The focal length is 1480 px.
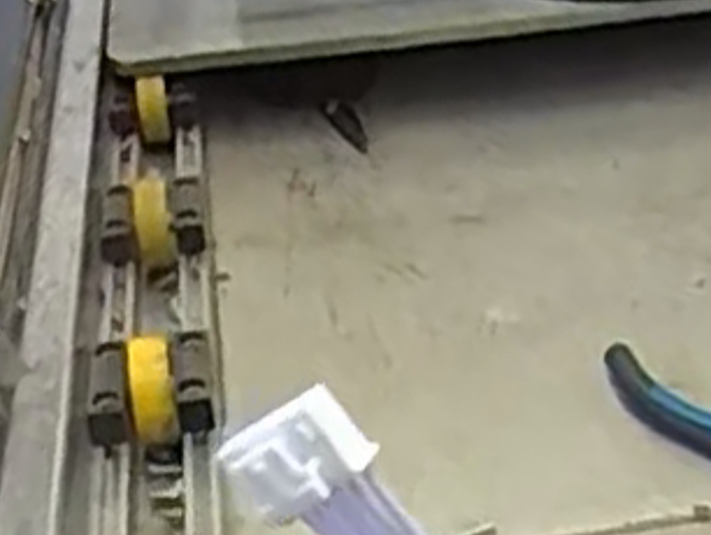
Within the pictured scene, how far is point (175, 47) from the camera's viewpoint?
0.89 metres

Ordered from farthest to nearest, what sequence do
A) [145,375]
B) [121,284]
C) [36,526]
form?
[121,284] > [145,375] > [36,526]

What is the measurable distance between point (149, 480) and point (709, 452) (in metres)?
0.24

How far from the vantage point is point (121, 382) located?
0.65 meters

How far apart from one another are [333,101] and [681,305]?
28.7 centimetres

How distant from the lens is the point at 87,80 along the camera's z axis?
0.83 meters

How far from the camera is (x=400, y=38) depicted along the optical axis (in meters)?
0.87

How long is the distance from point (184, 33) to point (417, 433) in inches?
13.35

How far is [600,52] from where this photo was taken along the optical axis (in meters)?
0.91

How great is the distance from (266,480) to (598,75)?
793mm

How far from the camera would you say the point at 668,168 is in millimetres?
884

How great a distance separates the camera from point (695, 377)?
27.68 inches

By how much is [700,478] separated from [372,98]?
1.264 feet

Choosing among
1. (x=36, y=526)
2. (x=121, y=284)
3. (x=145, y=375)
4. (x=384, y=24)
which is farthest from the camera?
(x=384, y=24)

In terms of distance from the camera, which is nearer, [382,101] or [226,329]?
[226,329]

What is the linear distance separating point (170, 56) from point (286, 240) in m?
0.14

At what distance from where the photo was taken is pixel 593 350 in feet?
2.35

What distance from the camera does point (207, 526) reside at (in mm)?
602

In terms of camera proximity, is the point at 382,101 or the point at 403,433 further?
the point at 382,101

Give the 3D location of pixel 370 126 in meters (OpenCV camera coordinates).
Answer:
(0.009, -0.088, 0.924)

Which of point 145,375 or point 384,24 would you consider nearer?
point 145,375

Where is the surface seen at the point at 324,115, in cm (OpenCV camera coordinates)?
(-2.0, -9.6, 93.0)

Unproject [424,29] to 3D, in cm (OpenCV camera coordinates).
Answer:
(4.0, -14.0, 86.4)
